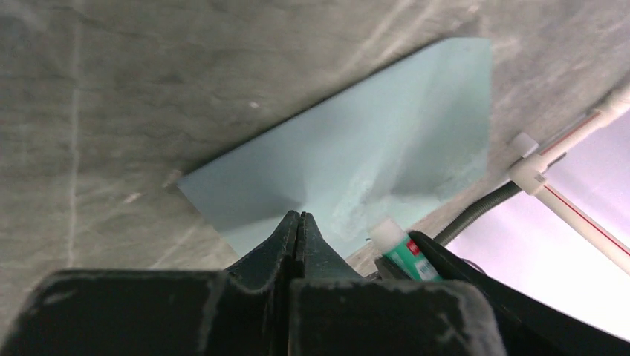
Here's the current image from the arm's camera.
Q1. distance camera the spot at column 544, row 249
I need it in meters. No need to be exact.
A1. ~0.73m.

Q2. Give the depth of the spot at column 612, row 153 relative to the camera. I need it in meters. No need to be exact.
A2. ~0.66m.

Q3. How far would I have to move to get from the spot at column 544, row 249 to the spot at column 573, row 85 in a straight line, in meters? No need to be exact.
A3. ~0.56m.

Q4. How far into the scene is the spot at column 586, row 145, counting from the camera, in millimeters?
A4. ~681mm.

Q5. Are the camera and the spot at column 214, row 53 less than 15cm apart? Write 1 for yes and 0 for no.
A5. 1

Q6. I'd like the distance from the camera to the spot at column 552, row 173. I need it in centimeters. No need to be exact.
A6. ~72cm.

